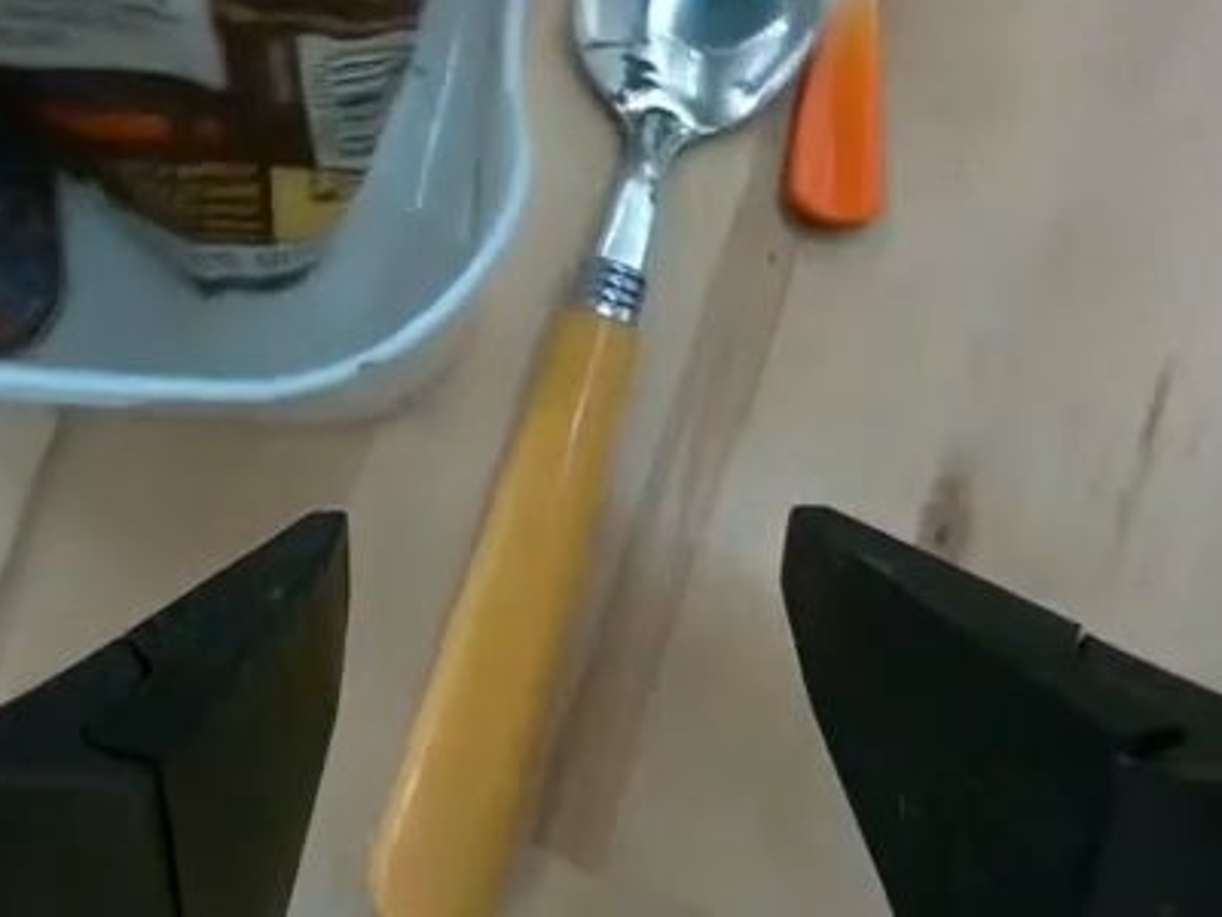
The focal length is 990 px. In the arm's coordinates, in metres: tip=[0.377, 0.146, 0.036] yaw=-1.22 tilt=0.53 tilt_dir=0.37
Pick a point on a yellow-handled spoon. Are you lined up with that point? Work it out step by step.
Yellow-handled spoon: pixel (520, 582)
Where the gripper would land: (549, 552)
Error right in the image: about -0.004 m
Error up in the image: about -0.004 m
Image right, in the arm's axes = (cos(yaw), sin(yaw)) = (cos(-1.22), sin(-1.22)) = (0.344, -0.939)
Image up, in the arm's axes = (-sin(yaw), cos(yaw)) = (0.939, 0.344)
Move = error right * image right + error up * image up = -0.004 * (0.344, -0.939) + (-0.004) * (0.939, 0.344) = (-0.005, 0.002) m
New position = tip + move = (0.377, 0.146) + (-0.005, 0.002) = (0.372, 0.148) m
Distance to move = sqrt((-0.005)^2 + 0.002^2) = 0.005 m
Lined up (within 0.02 m)? 0.005 < 0.02, so yes
